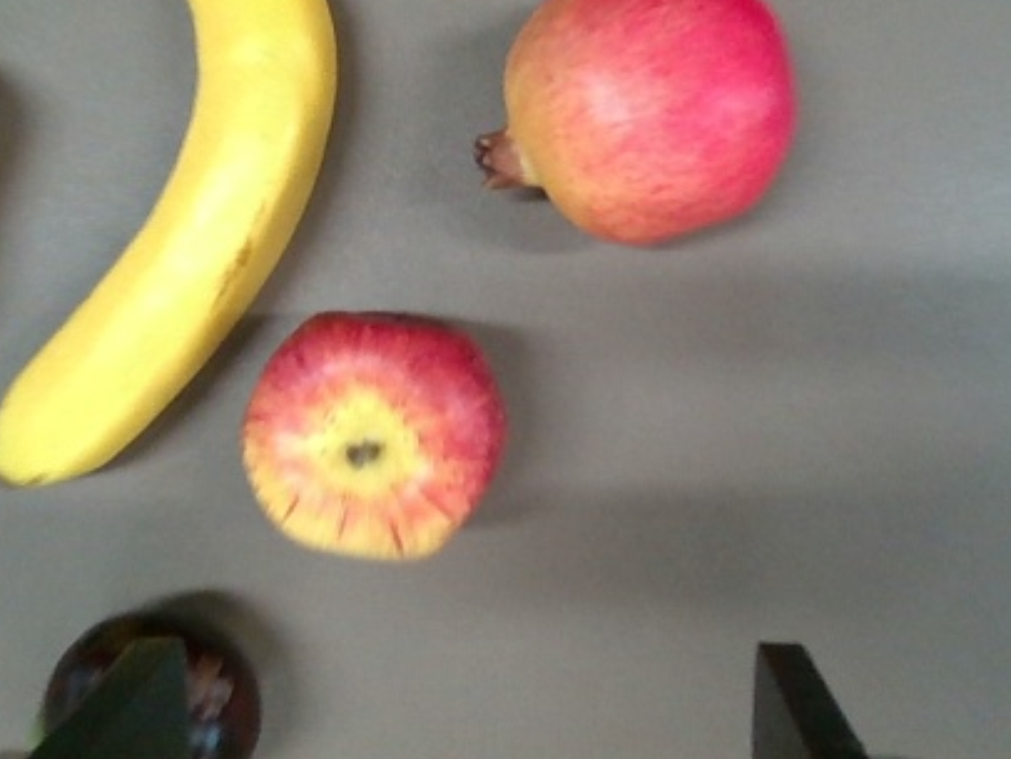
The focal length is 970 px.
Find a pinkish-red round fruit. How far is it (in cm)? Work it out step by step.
Pixel: (648, 85)
Opposite edges: (519, 37), (780, 161)
Apparent size = √((780 - 519)² + (161 - 37)²) = 289 px
True size ≈ 7.4 cm
Depth = focal length × true size / apparent size = 970 × 7.4 / 289 = 24.8 cm
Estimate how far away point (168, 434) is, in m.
0.307
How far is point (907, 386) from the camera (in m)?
0.306
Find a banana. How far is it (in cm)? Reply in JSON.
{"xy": [155, 319], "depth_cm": 26.9}
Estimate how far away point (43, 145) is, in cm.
30.2
